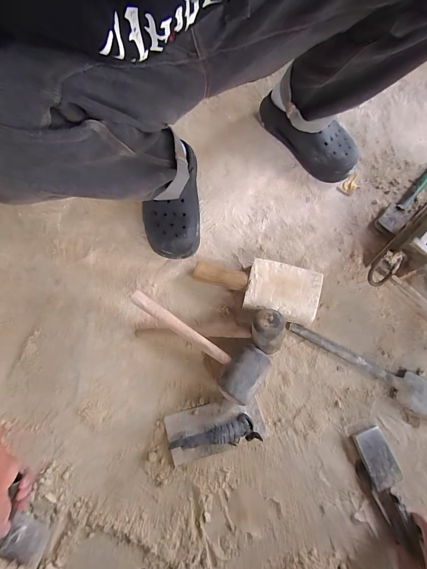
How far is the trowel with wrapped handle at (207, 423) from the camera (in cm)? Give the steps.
Edges: (168, 442), (261, 412)
Physical size parallel to the image plane ≈ 17.7 cm
Size in pixels = √((261 − 168)² + (442 − 412)²) = 98 px
Focal length ≈ 270 px
Depth = focal length × physical size ÷ size in pixels = 270 × 17.7 ÷ 98 = 48.8 cm
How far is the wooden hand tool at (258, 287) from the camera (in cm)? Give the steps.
Edges: (194, 267), (319, 302)
Physical size parallel to the image plane ≈ 26.7 cm
Size in pixels = √((319 − 194)² + (302 − 267)²) = 130 px
Depth = focal length × physical size ÷ size in pixels = 270 × 26.7 ÷ 130 = 55.5 cm
